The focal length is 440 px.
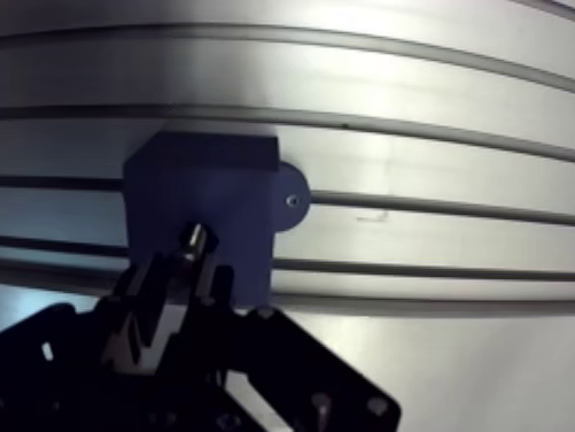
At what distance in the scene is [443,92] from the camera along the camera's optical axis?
0.26 metres

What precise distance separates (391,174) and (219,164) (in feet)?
0.40

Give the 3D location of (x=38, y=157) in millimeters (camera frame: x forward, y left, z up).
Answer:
(263, 169, 41)

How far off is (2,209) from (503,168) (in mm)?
360

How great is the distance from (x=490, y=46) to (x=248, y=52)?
152 mm

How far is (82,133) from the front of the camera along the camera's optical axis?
25.9 cm

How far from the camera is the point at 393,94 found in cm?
25.6

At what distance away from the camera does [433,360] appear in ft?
1.07

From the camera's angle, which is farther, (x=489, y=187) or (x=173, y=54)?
(x=489, y=187)

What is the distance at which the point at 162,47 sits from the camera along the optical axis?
240 mm

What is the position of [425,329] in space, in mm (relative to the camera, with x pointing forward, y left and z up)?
(313, -104, -84)

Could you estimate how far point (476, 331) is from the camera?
0.32 metres

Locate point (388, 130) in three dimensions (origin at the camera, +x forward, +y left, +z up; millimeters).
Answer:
(269, -64, 54)

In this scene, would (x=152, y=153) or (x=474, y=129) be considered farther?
(x=474, y=129)

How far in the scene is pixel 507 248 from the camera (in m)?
0.30

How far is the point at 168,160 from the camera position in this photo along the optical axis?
0.21 metres

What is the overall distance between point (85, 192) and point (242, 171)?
13.6 centimetres

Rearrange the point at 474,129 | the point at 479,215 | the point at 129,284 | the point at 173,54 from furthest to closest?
the point at 479,215
the point at 474,129
the point at 173,54
the point at 129,284

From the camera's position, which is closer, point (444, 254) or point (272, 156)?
point (272, 156)

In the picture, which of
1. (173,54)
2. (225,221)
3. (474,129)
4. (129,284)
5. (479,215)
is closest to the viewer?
(129,284)

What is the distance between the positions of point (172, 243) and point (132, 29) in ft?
0.44

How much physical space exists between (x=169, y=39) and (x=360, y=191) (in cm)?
15.1

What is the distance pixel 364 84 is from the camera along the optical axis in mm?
253
